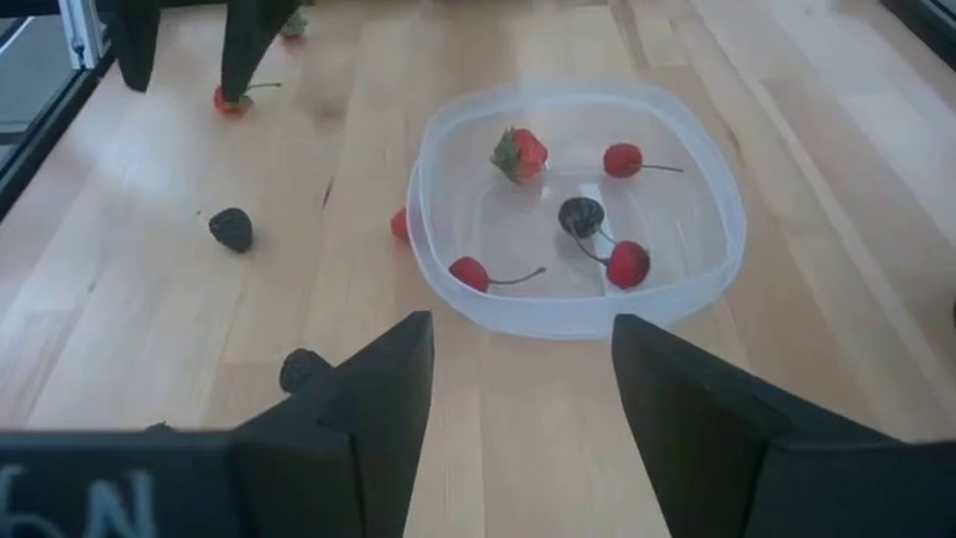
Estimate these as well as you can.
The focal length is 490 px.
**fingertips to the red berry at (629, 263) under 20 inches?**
Yes.

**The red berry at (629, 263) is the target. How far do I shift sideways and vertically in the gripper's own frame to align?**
2.8 inches right; 1.4 inches down.

